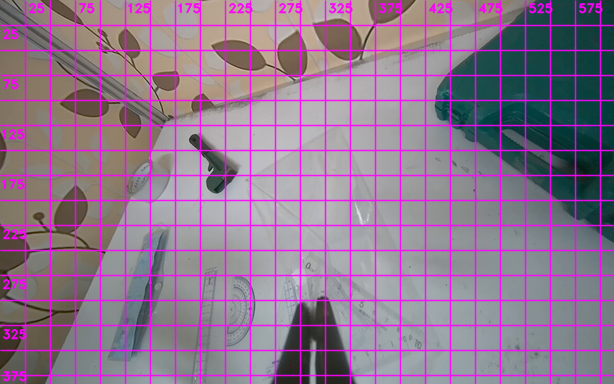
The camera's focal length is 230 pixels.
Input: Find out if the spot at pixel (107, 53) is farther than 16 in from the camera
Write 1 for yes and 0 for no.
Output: 1
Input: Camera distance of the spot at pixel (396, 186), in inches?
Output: It's about 12.5 in away.
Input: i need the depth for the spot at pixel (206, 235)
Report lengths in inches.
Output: 17.9 in, roughly.
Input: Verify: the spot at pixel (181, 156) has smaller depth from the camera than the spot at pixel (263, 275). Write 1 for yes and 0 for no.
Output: 0
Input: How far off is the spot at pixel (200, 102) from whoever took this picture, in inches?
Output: Depth: 25.9 in.
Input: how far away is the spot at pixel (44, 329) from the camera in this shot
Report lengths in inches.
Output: Looks like 22.1 in.
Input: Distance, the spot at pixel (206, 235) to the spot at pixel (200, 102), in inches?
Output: That's roughly 15.5 in.
